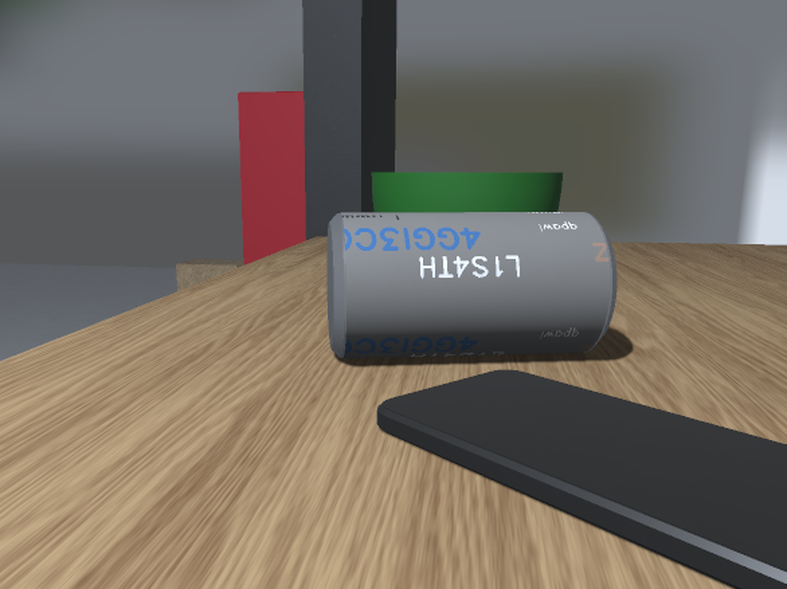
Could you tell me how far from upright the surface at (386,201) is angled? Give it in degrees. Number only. 6
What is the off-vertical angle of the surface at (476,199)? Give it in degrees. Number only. 5
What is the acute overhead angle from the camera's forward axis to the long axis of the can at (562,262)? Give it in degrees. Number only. 81
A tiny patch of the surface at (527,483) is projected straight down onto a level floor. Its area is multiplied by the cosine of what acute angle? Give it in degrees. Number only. 90
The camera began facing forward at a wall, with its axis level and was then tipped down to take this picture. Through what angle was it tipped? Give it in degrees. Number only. 10
